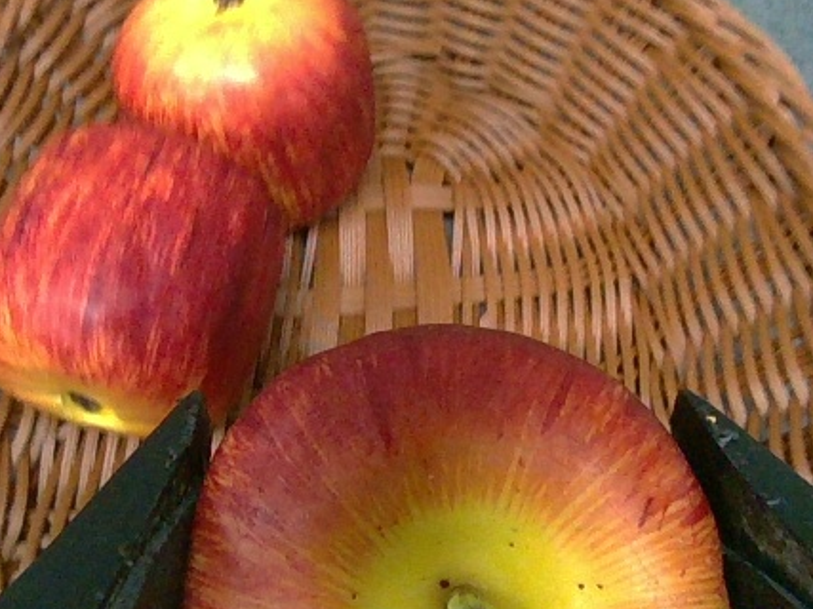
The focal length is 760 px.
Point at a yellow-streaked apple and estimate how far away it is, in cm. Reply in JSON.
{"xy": [126, 273], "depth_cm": 14.7}
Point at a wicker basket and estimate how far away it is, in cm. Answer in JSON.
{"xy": [610, 177], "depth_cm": 23.9}
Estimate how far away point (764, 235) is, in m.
0.20
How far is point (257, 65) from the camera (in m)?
0.17
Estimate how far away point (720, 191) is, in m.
0.21
